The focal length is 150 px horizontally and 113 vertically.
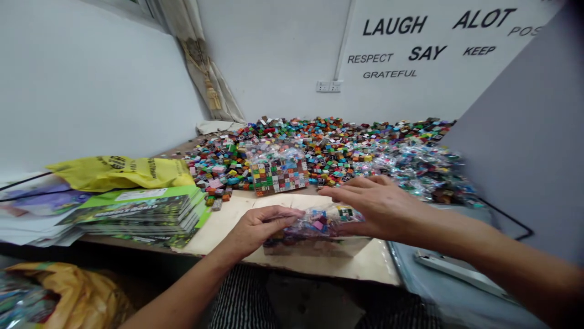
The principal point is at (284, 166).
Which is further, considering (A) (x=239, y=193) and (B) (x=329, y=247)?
(A) (x=239, y=193)

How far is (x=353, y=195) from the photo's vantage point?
0.187 m

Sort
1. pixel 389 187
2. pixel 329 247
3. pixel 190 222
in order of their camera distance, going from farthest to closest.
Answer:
1. pixel 190 222
2. pixel 329 247
3. pixel 389 187

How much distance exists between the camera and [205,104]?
3.781ft

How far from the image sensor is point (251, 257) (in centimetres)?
33.0

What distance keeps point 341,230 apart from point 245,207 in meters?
0.341

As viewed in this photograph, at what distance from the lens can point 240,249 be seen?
191 mm

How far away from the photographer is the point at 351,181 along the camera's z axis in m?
0.225

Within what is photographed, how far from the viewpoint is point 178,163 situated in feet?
1.890

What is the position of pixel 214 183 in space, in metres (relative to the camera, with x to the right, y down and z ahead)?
(-0.251, 0.082, 0.524)

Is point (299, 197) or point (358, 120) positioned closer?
point (299, 197)

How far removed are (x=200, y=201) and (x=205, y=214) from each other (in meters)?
0.055

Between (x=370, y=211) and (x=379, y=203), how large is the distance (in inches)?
0.61

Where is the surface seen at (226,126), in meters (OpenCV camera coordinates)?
(-0.488, -0.453, 1.232)

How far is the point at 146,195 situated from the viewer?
42.4 cm

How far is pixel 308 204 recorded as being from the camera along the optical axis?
487mm

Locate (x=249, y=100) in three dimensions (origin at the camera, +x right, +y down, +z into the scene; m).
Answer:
(-0.274, -0.700, 1.168)

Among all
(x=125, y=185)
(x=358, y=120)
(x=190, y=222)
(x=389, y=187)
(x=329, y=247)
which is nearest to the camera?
(x=389, y=187)

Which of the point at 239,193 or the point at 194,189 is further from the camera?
the point at 239,193

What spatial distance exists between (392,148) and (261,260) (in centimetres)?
62.4

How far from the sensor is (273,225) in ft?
0.701

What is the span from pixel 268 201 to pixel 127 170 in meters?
0.436

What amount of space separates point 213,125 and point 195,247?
3.735 ft
